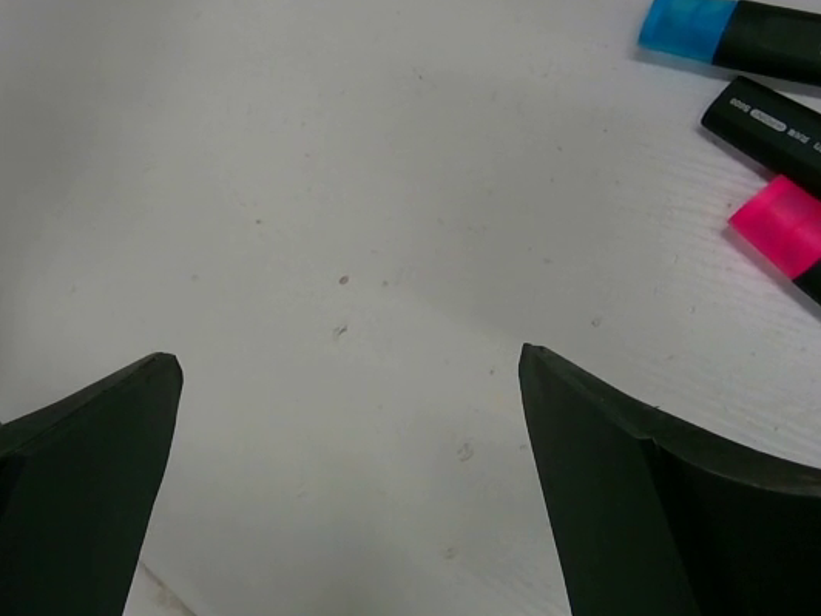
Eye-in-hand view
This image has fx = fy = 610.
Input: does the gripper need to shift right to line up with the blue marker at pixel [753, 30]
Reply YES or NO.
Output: YES.
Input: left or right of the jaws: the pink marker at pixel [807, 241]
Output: Right.
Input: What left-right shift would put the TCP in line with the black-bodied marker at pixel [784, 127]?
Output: 0.165 metres to the right.
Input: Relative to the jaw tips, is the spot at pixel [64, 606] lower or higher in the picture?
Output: Lower.
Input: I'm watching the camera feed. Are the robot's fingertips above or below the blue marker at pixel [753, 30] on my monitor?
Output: Below.
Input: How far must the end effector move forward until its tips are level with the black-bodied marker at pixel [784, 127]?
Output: 0.113 metres.
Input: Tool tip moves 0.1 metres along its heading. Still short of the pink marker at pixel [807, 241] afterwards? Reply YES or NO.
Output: NO.
